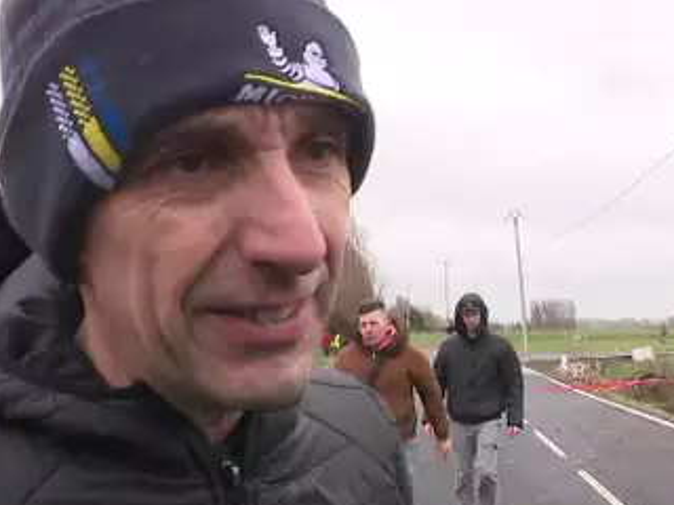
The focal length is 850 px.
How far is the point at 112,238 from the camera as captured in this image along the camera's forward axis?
3.10 ft

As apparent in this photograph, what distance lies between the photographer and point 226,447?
3.83ft

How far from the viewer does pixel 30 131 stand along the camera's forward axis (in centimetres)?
100

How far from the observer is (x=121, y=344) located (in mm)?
1010

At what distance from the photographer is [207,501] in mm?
1107

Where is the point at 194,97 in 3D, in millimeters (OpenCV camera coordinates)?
(-150, -163, 916)

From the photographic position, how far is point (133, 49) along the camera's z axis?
94cm

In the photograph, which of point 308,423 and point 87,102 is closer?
point 87,102

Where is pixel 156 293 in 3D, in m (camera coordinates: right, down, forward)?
(-0.19, 0.04, 0.91)

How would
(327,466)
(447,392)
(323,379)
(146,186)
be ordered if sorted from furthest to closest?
(447,392) > (323,379) > (327,466) > (146,186)

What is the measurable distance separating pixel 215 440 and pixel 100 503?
7.2 inches

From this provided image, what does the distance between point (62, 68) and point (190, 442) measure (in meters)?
0.48

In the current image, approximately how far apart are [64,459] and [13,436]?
66 mm

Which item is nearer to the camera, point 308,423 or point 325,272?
point 325,272

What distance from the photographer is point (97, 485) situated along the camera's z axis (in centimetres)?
104

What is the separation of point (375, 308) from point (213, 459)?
261 inches

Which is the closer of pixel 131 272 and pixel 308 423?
pixel 131 272

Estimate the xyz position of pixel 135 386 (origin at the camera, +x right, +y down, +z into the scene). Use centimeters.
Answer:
(-24, 16, 103)

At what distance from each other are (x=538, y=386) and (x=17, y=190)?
89.3ft

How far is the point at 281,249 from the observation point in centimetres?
90

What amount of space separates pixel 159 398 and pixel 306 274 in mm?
268

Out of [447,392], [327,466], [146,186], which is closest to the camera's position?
[146,186]

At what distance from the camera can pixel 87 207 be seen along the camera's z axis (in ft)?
3.13
